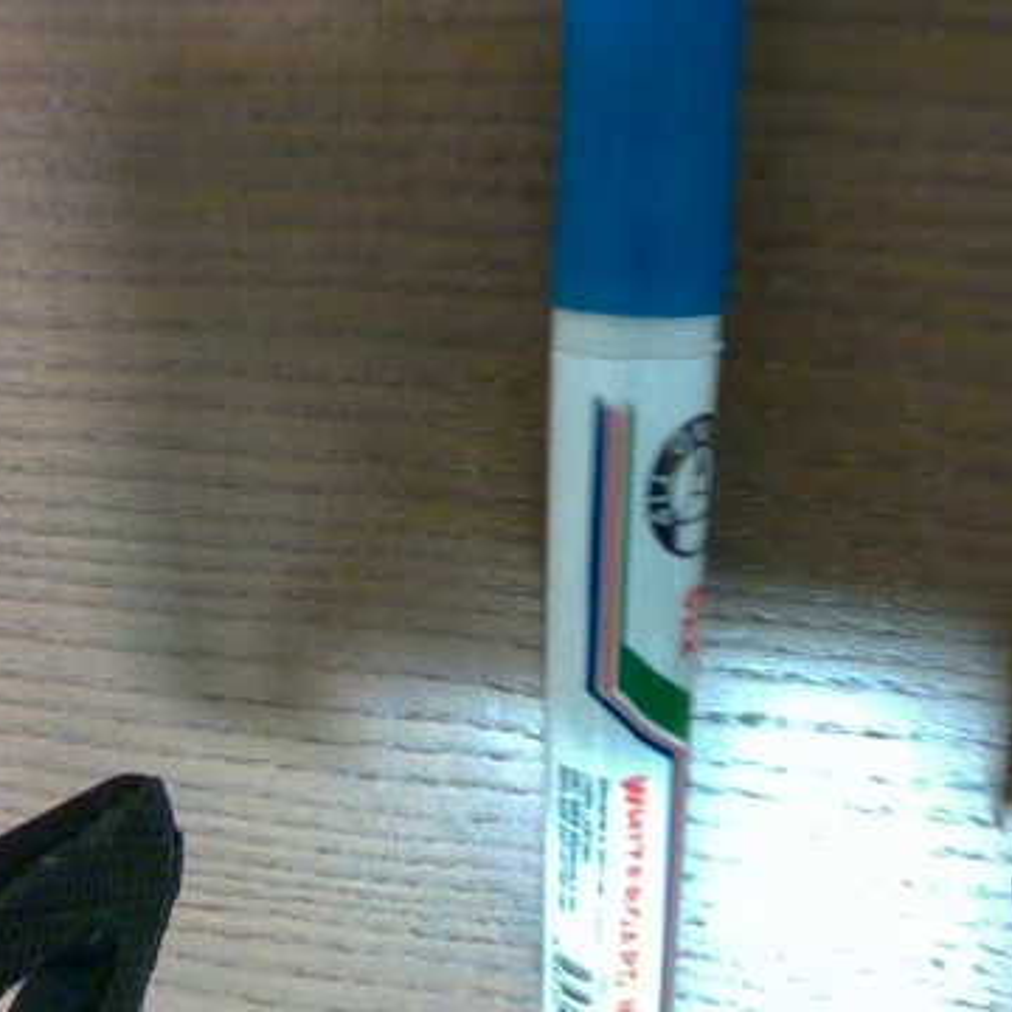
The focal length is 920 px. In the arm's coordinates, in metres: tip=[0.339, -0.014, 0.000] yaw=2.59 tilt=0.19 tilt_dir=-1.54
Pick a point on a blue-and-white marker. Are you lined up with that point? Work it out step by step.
Blue-and-white marker: at (650, 85)
Where the gripper would land: (583, 831)
Offset right in the picture ≈ 0.005 m
Offset up in the picture ≈ 0.071 m
Picture right, in the arm's axes = (cos(yaw), sin(yaw)) = (cos(2.59), sin(2.59)) = (-0.852, 0.524)
Picture up, in the arm's axes = (-sin(yaw), cos(yaw)) = (-0.524, -0.852)
Move = offset right · picture right + offset up · picture up = 0.005 · (-0.852, 0.524) + 0.071 · (-0.524, -0.852) = (-0.041, -0.058) m
New position = tip + move = (0.339, -0.014) + (-0.041, -0.058) = (0.298, -0.072) m
Distance to move = √((-0.041)² + (-0.058)²) = 0.071 m
Lined up (within 0.02 m)? 0.071 ≥ 0.02, so no
